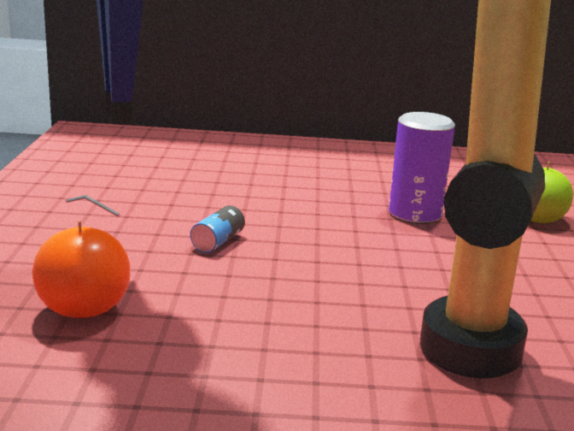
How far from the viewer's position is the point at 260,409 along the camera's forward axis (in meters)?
0.584

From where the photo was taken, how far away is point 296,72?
1.203 m

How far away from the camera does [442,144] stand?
35.21 inches

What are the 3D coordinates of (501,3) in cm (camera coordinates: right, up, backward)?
(15.0, 14.8, -54.4)

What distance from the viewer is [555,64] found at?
118.1cm

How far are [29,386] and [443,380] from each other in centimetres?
32.3

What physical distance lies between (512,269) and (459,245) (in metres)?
0.046

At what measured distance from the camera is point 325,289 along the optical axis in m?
0.765

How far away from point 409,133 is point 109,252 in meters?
0.388

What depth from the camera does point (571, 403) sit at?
60.9 cm

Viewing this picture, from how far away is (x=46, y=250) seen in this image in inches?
26.16

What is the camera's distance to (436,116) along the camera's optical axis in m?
0.922

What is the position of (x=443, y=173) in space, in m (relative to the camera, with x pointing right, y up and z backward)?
(0.184, 0.050, -0.912)

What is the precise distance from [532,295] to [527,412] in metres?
0.204

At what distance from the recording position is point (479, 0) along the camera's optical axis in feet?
1.845

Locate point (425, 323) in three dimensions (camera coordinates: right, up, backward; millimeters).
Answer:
(117, -91, -654)
